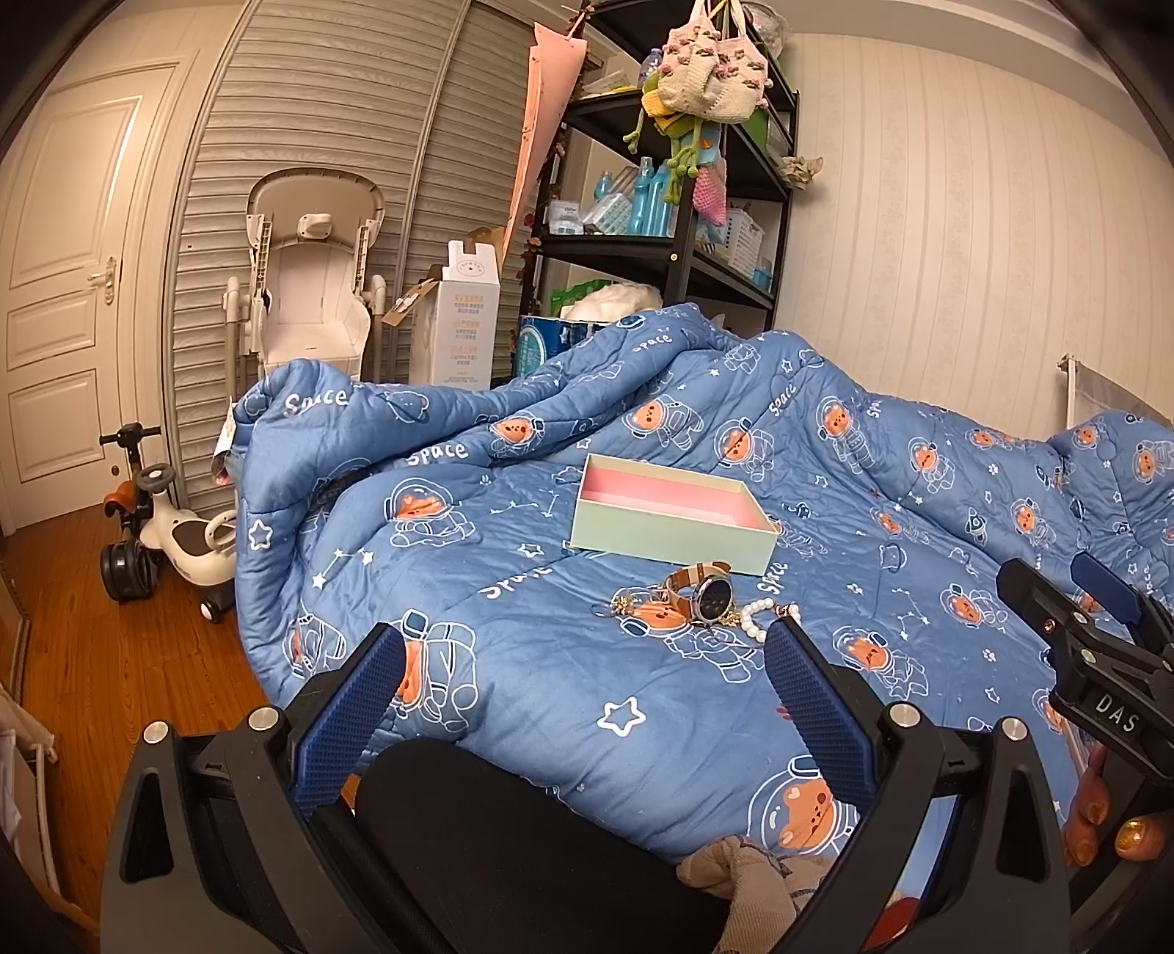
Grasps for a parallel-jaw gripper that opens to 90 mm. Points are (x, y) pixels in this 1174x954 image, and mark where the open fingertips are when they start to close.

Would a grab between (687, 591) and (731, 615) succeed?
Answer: Yes

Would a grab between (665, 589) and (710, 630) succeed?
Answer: No

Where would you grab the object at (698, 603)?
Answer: [[668, 602], [741, 600]]

